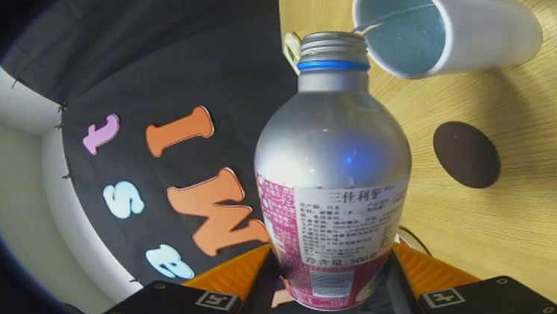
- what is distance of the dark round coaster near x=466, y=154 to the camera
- Approximately 0.170 metres.
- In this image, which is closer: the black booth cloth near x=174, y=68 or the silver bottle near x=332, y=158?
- The silver bottle.
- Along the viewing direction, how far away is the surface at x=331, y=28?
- Approximately 0.287 metres.
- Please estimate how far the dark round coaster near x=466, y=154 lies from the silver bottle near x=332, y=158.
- Approximately 0.176 metres.
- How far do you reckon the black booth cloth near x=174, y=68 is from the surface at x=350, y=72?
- Approximately 0.664 metres.
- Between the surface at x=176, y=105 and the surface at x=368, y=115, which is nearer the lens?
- The surface at x=368, y=115.
